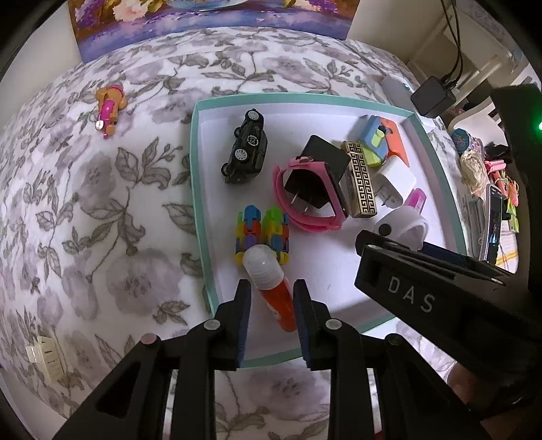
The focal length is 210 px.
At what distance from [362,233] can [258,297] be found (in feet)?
0.314

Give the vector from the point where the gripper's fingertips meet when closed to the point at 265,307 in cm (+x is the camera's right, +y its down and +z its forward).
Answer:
(-0.4, 2.7, 3.3)

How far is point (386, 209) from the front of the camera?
0.652 ft

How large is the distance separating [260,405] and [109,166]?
0.935ft

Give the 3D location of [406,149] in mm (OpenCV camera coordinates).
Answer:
(188, -115, 226)

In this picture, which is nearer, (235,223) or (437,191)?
(235,223)

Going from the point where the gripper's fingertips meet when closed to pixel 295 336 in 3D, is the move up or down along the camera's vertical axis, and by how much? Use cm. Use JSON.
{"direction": "down", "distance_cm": 5.4}

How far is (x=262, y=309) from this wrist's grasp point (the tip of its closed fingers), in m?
0.043

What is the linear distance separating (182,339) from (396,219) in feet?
0.471

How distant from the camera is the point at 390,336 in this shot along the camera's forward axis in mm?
65

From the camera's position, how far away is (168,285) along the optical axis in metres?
0.157

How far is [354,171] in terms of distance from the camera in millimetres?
183

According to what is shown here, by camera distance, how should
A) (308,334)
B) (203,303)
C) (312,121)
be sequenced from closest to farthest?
(308,334) < (203,303) < (312,121)

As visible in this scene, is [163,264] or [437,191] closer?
[163,264]

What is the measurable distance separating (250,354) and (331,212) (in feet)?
0.473

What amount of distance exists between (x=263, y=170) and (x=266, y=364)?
163 millimetres

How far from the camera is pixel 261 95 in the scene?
0.573 feet

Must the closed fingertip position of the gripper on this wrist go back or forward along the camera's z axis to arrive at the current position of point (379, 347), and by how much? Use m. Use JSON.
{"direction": "back", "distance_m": 0.066}

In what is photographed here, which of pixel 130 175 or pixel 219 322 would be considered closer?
pixel 219 322

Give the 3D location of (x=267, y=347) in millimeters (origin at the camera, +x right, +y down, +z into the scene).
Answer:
(-2, 95, 155)

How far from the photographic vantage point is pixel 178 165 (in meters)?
0.179

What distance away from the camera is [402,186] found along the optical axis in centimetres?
17.6

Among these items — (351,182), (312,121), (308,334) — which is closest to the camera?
(308,334)

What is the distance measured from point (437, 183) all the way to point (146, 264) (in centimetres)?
35.3

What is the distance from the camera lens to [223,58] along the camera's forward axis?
21.6cm

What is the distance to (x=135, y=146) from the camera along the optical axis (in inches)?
6.94

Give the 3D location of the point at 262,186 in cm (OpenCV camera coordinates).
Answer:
(-0.7, -4.2, 18.3)
